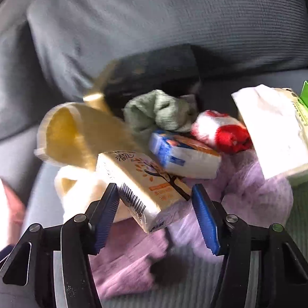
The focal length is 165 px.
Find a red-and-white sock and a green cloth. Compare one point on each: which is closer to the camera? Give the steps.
Red-and-white sock: at (224, 132), depth ≈ 14.2 cm
Green cloth: at (159, 111), depth ≈ 17.1 cm
Depths: 14.2 < 17.1
Answer: red-and-white sock
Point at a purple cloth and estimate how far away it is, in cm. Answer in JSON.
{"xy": [258, 189], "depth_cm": 11.6}
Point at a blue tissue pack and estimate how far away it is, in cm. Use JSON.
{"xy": [183, 156], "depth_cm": 12.6}
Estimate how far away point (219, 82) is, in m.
0.27
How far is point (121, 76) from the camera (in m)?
0.19
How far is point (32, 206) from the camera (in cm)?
21.8
